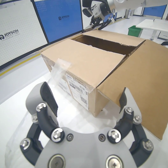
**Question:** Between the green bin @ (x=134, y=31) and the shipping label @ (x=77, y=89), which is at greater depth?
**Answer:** The green bin.

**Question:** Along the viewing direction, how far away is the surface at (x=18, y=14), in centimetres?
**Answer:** 147.4 centimetres.

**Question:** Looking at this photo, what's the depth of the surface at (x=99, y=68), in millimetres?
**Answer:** 163 millimetres.

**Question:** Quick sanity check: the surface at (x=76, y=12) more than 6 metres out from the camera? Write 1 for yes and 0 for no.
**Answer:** 0

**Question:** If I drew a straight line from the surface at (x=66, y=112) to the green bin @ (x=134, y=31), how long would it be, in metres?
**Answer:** 1.990 metres.

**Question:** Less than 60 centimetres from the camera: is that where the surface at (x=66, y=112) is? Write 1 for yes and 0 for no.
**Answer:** 1

